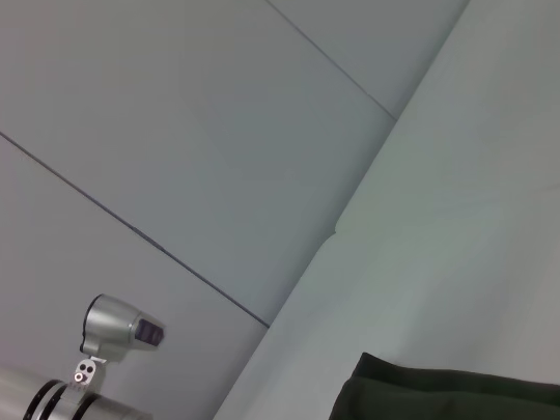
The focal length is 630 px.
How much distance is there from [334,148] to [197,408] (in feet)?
1.357

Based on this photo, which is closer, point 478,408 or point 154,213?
point 478,408

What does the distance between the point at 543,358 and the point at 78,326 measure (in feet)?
1.831

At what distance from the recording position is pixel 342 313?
0.686 meters

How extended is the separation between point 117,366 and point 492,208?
0.488 m

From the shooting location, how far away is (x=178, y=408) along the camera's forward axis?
0.807 m

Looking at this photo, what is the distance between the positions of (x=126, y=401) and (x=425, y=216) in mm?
429

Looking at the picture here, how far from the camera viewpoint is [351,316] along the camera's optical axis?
0.666 m

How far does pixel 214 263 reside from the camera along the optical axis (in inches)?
33.36

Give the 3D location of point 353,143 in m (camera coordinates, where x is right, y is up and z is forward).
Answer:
(0.112, 0.101, 0.954)

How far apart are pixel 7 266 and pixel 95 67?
271 mm

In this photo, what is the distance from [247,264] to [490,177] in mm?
371

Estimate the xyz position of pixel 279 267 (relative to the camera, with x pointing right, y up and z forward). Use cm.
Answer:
(-0.1, -8.0, 88.1)

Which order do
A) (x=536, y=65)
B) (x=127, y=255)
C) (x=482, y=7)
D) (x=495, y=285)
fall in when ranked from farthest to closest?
(x=482, y=7) → (x=127, y=255) → (x=536, y=65) → (x=495, y=285)

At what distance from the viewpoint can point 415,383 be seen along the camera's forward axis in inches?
18.80

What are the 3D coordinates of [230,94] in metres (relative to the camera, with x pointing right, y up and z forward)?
(-0.069, 0.162, 0.891)

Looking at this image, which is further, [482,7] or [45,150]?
[482,7]

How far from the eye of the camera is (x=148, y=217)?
82.4 centimetres

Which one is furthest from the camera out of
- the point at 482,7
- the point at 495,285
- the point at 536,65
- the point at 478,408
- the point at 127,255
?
the point at 482,7

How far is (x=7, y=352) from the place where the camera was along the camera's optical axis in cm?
74.2

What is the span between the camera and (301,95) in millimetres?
933

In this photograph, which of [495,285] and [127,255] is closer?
[495,285]

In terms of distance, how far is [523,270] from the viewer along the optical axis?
0.477 meters
